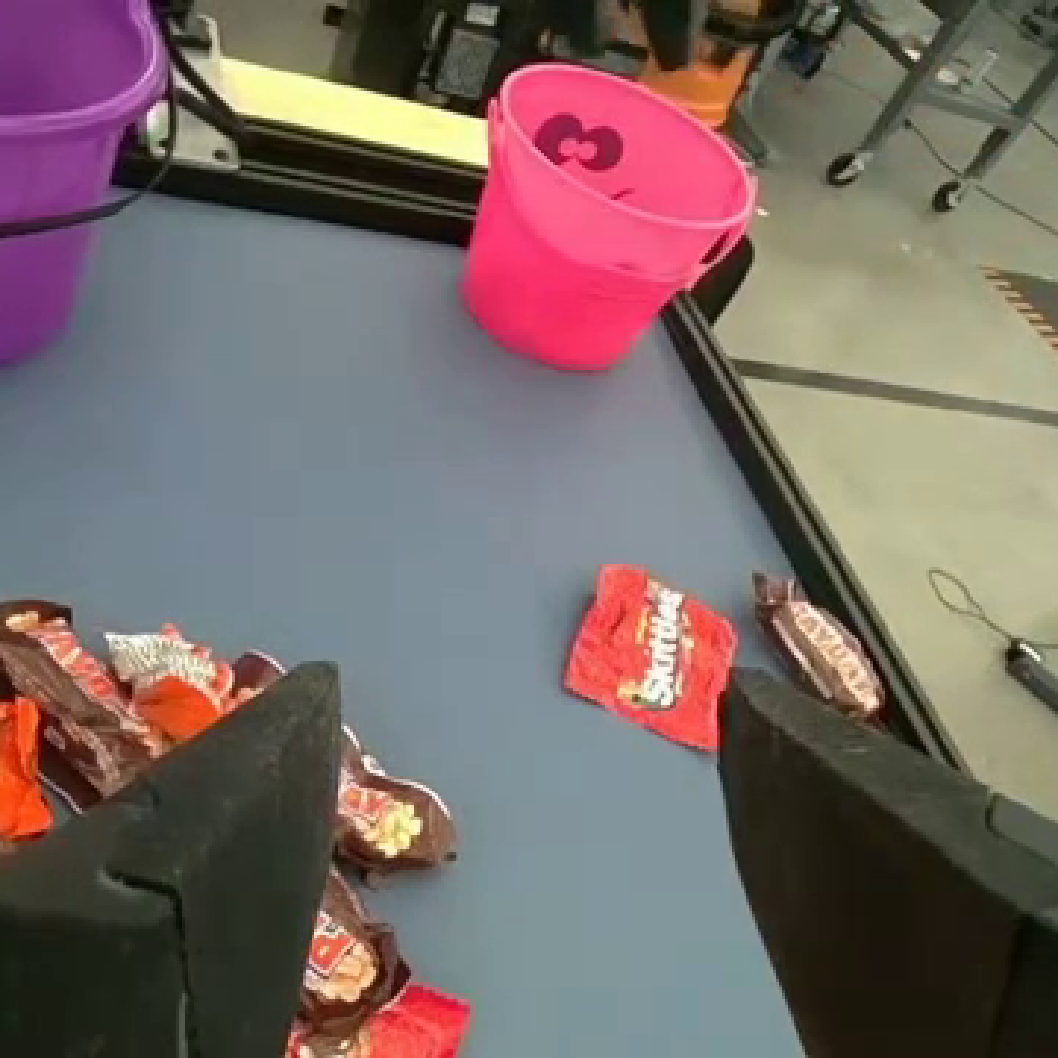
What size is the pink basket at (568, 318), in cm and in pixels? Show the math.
Real size ≈ 16.8 cm
Opposite edges: (553, 361), (644, 91)
Apparent size = √((644 - 553)² + (361 - 91)²) = 285 px
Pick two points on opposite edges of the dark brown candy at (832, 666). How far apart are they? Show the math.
Real size ≈ 7.6 cm
Opposite edges: (756, 590), (877, 711)
Apparent size = √((877 - 756)² + (711 - 590)²) = 171 px
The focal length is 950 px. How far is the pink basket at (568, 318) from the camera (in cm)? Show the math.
Distance from the camera = focal length · real size / apparent size = 950 · 16.8 / 285 = 56.0 cm
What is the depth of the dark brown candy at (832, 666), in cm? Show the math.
Distance from the camera = focal length · real size / apparent size = 950 · 7.6 / 171 = 42.2 cm
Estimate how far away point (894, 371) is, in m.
2.60
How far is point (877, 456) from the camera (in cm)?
228.2
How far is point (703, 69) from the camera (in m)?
2.81
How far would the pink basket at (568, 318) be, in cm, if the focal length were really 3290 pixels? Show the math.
Distance from the camera = focal length · real size / apparent size = 3290 · 16.8 / 285 = 193.9 cm
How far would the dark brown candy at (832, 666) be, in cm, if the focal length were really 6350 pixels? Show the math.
Distance from the camera = focal length · real size / apparent size = 6350 · 7.6 / 171 = 282.2 cm
